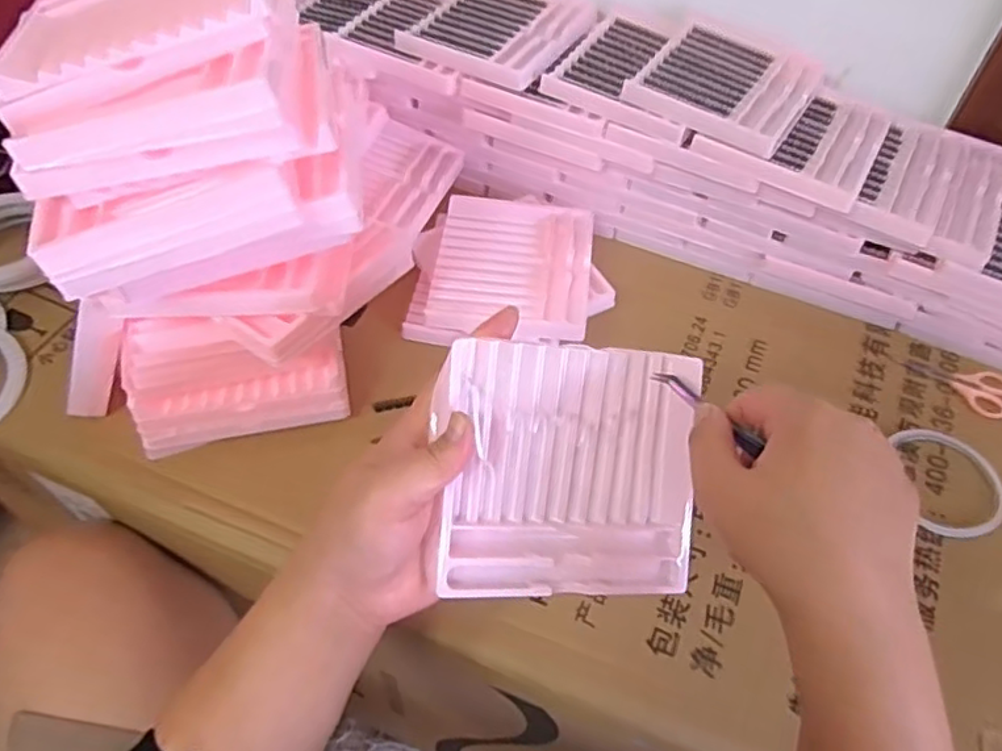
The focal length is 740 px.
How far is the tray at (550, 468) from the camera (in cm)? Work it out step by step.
Endpoints: (429, 427), (693, 427)
Real size ≈ 14.1 cm
Size in the image = 693 - 429 = 264 px
Distance from the camera = focal length · real size / size in the image = 740 · 14.1 / 264 = 39.5 cm
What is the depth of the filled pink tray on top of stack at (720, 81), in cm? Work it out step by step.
Endpoints: (621, 97), (819, 72)
Real size ≈ 16.7 cm
Size in the image = √((819 - 621)² + (97 - 72)²) = 200 px
Distance from the camera = focal length · real size / size in the image = 740 · 16.7 / 200 = 61.8 cm
